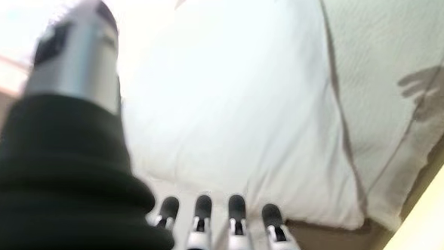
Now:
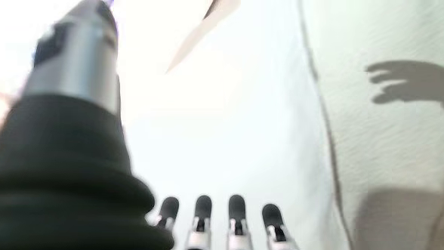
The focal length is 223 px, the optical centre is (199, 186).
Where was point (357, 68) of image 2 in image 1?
out of view
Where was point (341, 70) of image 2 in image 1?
out of view
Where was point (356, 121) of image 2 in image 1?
[354, 11]
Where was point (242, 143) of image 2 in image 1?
[249, 48]
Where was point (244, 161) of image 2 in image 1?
[251, 64]
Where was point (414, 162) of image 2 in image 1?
[405, 43]
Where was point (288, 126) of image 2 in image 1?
[290, 23]
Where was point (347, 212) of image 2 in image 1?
[342, 97]
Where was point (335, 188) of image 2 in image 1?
[332, 75]
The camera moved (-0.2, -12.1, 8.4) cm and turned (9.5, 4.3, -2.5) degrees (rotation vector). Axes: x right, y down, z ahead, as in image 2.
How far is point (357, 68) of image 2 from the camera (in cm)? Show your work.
In image 1: out of view, so can't triangulate
Depth by eye ≈ 36.3 cm
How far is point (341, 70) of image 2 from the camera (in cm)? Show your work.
In image 1: out of view, so can't triangulate
Depth by eye ≈ 37.4 cm
